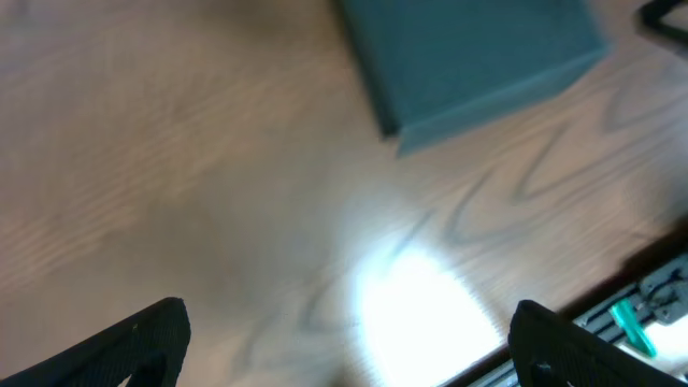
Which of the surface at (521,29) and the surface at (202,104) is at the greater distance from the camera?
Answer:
The surface at (202,104).
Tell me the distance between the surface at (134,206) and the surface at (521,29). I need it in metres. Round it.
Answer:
0.45 metres.
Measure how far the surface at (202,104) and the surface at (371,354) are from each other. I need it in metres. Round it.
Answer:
0.36 metres.
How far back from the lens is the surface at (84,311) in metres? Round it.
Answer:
0.41 metres.
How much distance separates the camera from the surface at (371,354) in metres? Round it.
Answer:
0.43 metres.
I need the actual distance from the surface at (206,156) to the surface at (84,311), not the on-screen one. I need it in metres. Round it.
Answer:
0.24 metres.
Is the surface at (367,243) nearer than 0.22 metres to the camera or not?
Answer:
Nope.
